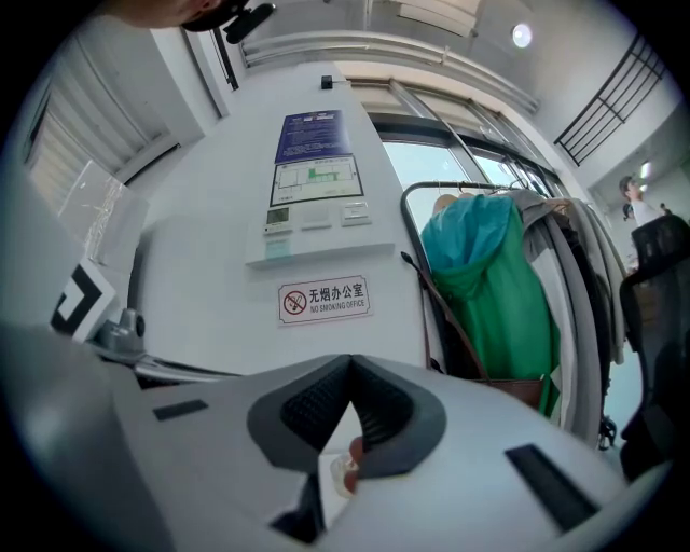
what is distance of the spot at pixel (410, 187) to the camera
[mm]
492 mm
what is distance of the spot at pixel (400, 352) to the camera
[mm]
386 mm
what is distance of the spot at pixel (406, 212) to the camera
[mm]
468 mm
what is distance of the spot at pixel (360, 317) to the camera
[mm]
419 mm
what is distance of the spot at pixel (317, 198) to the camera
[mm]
467 mm
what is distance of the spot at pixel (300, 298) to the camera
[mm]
429 mm
